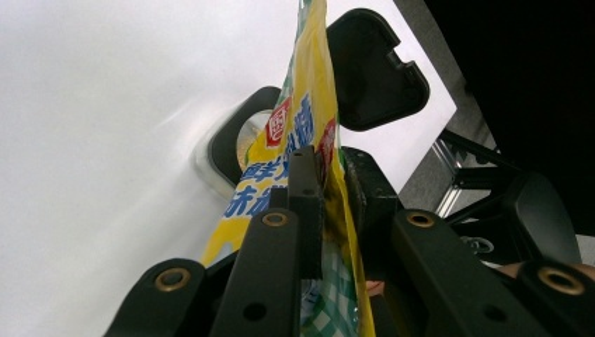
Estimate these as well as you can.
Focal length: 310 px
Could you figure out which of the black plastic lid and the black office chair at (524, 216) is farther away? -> the black office chair
